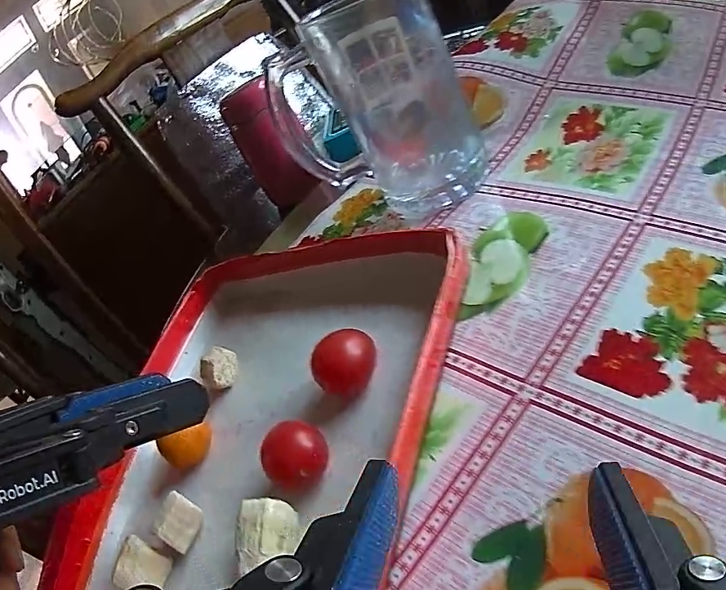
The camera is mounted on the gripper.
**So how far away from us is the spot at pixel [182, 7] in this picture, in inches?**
26.7 in

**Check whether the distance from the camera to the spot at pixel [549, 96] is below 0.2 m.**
no

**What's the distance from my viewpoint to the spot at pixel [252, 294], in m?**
0.351 m

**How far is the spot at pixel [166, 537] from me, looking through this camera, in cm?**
22.0 cm

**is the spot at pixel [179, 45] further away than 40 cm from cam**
yes

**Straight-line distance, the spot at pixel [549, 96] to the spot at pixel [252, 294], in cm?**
26.8 cm

